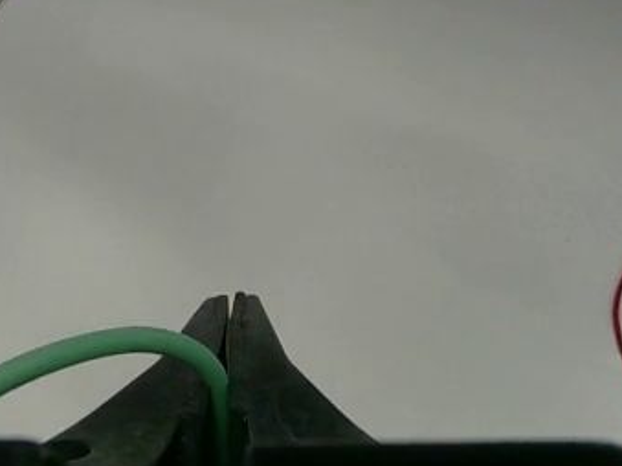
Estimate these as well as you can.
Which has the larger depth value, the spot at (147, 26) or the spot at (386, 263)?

The spot at (147, 26)

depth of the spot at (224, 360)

About 0.107 meters

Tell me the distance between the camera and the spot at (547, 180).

About 0.418 meters

